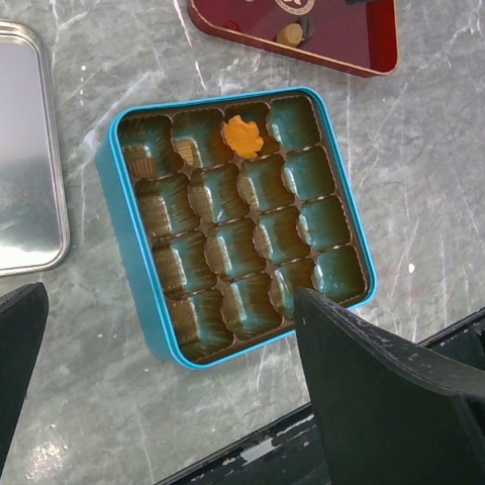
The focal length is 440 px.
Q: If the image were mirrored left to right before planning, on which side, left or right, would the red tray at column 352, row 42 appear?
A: left
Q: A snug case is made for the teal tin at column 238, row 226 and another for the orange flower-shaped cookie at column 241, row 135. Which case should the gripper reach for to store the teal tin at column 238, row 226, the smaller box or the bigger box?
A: the bigger box
